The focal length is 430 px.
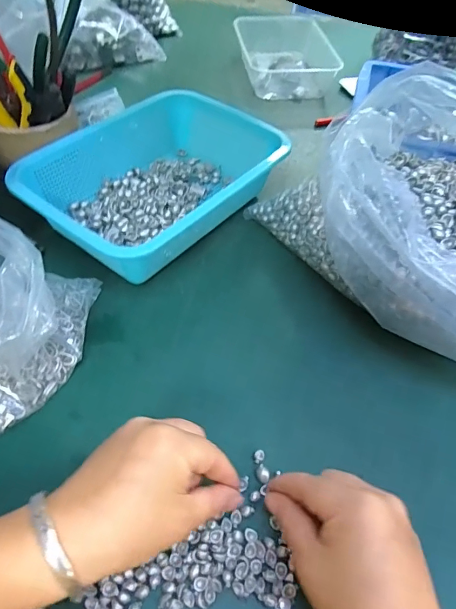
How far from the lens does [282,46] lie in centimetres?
78.3

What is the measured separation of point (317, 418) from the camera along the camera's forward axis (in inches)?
13.67

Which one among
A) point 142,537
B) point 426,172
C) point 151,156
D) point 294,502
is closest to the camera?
point 142,537

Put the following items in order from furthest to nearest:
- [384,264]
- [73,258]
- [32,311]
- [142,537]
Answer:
[73,258] → [384,264] → [32,311] → [142,537]

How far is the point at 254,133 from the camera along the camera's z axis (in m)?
0.497

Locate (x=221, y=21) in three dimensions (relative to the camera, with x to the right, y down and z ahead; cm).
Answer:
(-1.2, -56.2, 85.1)

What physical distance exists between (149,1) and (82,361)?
69.8 centimetres

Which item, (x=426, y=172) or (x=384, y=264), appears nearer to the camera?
(x=384, y=264)

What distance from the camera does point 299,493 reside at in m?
0.265

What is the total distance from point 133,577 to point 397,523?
16.7 cm

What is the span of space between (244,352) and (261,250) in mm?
137

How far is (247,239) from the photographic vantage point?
482 millimetres

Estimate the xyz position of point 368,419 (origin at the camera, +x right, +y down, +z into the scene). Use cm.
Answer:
(11.4, 9.3, 34.8)

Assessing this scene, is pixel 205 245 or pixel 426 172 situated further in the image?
pixel 205 245

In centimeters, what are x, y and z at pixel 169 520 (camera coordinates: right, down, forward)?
(-3.1, 11.6, 23.0)

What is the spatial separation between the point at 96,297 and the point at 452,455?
336mm

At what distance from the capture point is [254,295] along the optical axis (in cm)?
43.1

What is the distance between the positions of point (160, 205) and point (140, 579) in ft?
1.180

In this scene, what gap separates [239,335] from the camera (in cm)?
39.7

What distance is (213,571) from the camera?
0.275 metres

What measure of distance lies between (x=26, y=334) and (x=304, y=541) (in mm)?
231

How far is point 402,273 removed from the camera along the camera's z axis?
0.345m

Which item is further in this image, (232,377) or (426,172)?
(426,172)
